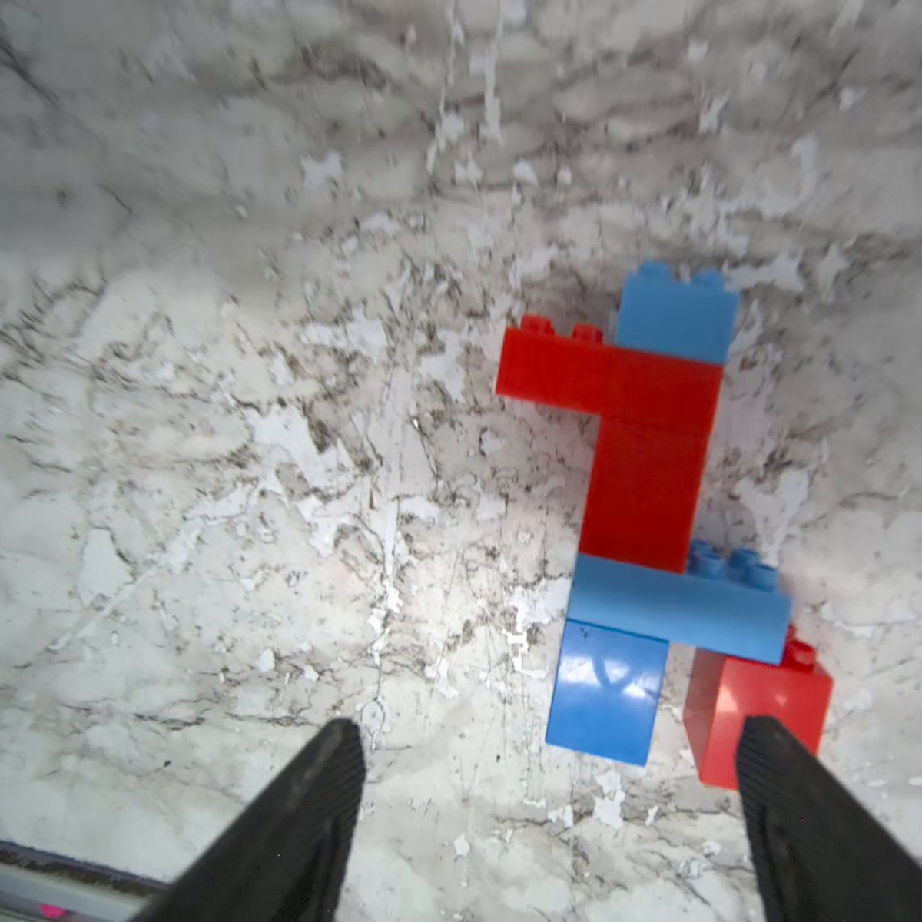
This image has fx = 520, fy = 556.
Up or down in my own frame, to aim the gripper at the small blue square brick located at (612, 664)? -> Down
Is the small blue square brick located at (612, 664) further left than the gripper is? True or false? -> False
